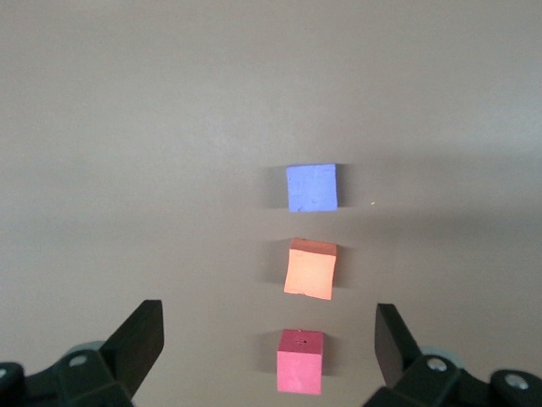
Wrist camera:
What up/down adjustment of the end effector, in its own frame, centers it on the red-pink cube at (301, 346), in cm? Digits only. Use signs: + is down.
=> 18.8
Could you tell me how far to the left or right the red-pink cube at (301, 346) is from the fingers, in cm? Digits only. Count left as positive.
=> -2.2
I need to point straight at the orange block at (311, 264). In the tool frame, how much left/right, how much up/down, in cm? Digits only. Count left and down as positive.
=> [-3.4, 6.4]
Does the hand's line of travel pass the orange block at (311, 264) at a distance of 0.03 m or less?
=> No
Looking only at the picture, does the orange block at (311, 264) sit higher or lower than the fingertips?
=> Higher
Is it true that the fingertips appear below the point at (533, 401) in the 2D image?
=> No
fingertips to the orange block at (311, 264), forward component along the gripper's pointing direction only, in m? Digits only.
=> 0.297
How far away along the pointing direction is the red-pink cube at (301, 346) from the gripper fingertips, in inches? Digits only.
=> 12.6
